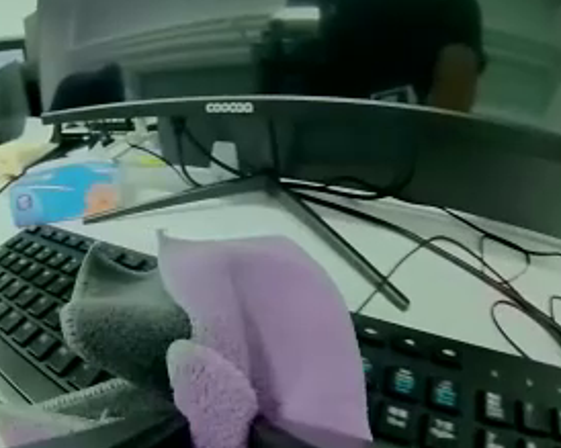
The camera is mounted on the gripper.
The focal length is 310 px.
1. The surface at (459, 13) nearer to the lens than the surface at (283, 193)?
Yes.
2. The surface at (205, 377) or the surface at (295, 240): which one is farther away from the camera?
The surface at (295, 240).
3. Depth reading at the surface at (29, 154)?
537 millimetres.
